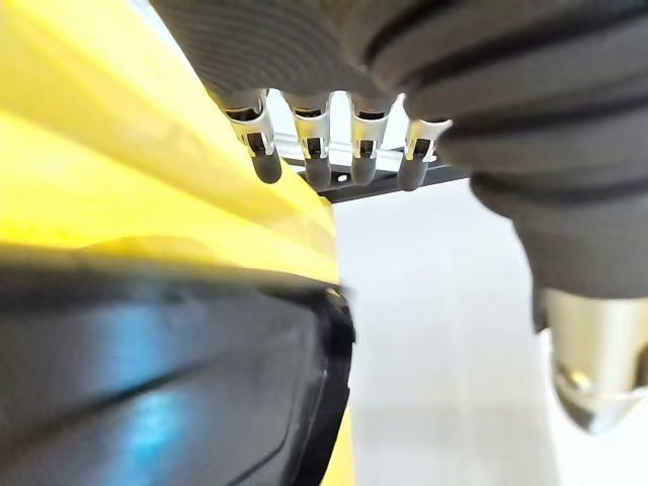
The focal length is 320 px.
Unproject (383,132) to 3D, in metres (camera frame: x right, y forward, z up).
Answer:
(0.024, 0.146, 0.059)

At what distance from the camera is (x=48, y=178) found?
0.111 meters

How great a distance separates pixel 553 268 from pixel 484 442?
17.90 inches

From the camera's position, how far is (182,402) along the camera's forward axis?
15.1 cm

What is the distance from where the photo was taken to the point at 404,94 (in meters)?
0.065

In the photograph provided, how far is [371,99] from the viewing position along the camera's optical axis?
0.317 ft

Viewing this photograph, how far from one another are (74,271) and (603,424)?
0.214 meters

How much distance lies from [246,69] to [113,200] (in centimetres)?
9.4

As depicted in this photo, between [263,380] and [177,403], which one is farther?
[263,380]

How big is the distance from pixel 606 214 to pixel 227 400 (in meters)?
0.190

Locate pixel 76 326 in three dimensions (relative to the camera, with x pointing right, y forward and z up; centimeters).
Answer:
(-8.6, 10.7, -2.2)

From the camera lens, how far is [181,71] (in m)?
0.178

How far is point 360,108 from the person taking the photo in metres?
0.122

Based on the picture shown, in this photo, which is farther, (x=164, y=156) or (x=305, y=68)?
(x=164, y=156)

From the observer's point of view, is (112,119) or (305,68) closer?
(305,68)

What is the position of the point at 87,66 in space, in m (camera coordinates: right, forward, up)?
(-0.096, 0.125, 0.077)

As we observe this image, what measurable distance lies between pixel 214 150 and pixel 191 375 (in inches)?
5.42

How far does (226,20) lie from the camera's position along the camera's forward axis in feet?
0.206

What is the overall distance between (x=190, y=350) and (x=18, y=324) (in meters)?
0.073

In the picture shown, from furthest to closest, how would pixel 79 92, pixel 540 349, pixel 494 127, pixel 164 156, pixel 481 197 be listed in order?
1. pixel 540 349
2. pixel 164 156
3. pixel 79 92
4. pixel 481 197
5. pixel 494 127

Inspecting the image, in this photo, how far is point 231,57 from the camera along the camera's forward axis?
7.4cm

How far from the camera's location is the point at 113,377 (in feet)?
0.393

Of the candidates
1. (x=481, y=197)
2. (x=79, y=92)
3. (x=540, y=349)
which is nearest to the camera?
(x=481, y=197)
